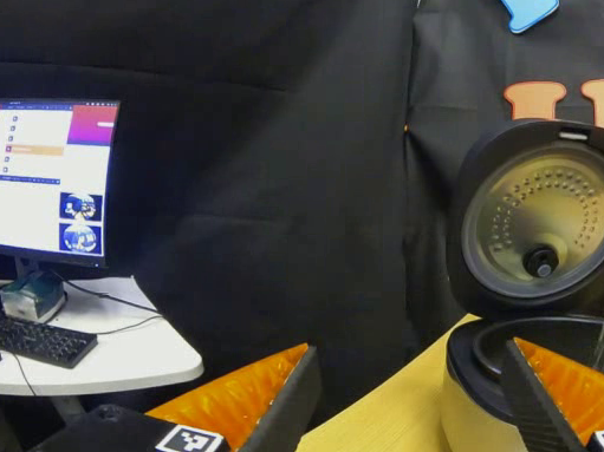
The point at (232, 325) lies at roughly 0.871 m from the camera.
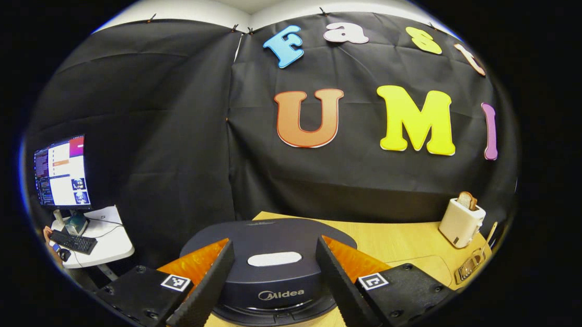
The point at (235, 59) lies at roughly 0.806 m from the camera.
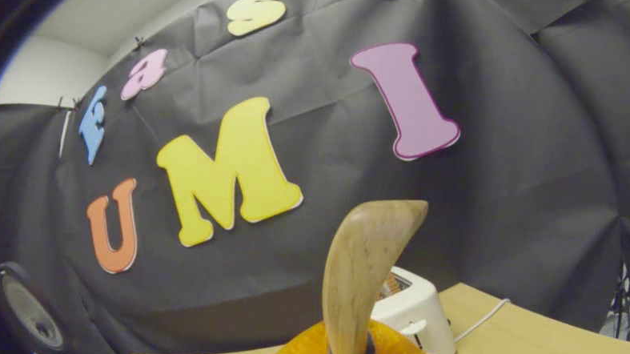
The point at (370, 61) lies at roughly 0.575 m from the camera.
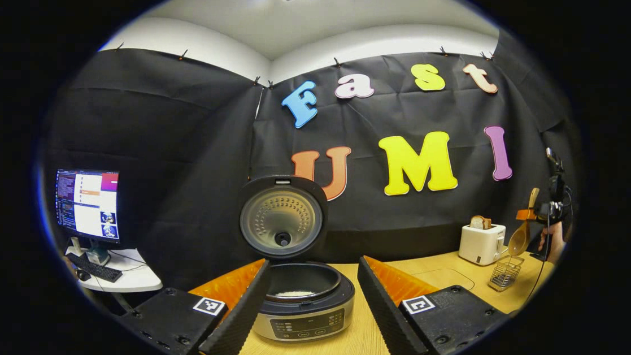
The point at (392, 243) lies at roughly 0.660 m from the camera.
